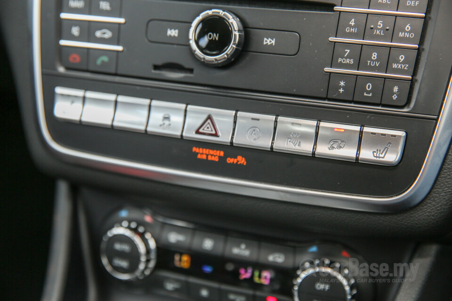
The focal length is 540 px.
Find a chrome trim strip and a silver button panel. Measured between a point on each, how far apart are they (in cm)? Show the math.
Chrome trim strip: at (371, 42), depth ≈ 25.5 cm
Silver button panel: at (225, 124), depth ≈ 27.6 cm
Difference across the image ≈ 7.8 cm
Depth difference = 27.6 − 25.5 = 2.1 cm
Distance = √(difference across the image² + depth difference²) = √(7.8² + 2.1²) = 8.1 cm
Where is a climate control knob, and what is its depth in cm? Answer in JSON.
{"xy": [128, 251], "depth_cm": 31.4}
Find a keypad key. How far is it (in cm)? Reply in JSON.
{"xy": [374, 59], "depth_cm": 25.6}
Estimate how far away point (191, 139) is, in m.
0.282
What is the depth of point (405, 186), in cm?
26.5
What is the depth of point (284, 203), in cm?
28.1
